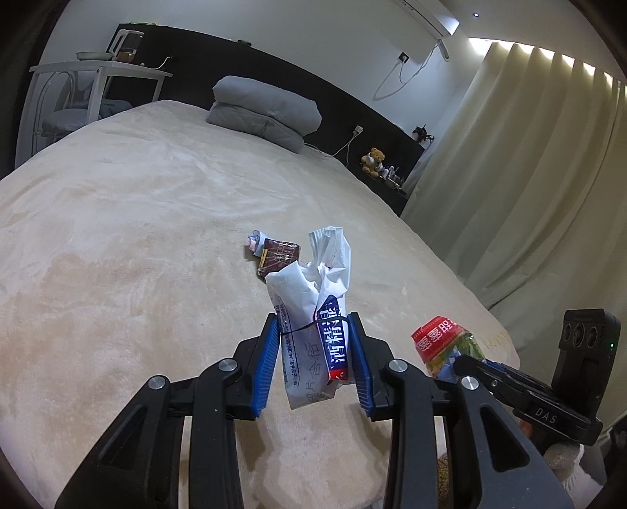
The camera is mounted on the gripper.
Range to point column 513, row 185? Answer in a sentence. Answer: The distance from the camera to point column 513, row 185 is 1122 mm.
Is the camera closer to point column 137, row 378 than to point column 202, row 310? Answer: Yep.
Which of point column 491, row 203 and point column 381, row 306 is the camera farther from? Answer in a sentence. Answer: Out of point column 491, row 203 and point column 381, row 306, the one further from the camera is point column 491, row 203.
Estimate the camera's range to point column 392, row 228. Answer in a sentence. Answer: In this image, the depth of point column 392, row 228 is roughly 891 mm.
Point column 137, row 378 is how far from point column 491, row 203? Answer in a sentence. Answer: A string stretched from point column 491, row 203 to point column 137, row 378 would measure 1840 mm.
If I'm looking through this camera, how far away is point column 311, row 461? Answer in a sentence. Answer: The depth of point column 311, row 461 is 163 mm.
